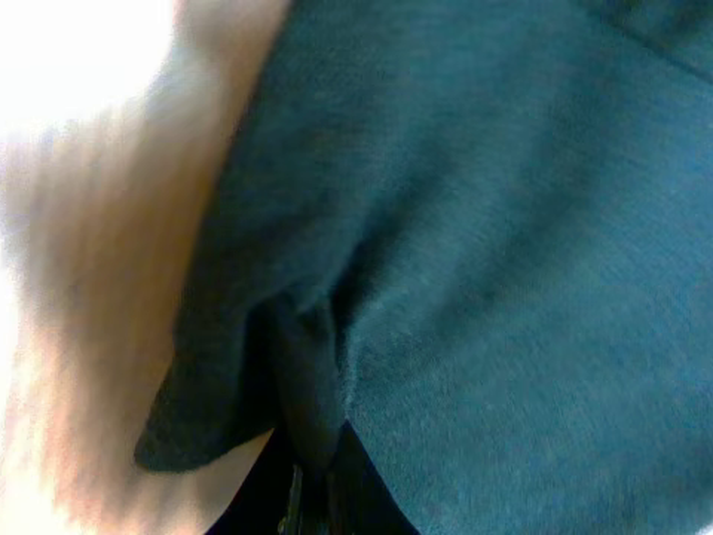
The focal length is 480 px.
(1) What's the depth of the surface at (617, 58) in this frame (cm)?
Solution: 9.5
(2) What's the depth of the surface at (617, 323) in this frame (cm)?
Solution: 10.7
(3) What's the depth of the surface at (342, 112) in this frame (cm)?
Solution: 8.0
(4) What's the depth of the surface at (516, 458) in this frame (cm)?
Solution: 10.7
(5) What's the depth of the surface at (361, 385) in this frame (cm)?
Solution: 9.3
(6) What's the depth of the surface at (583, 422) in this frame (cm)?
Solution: 11.0
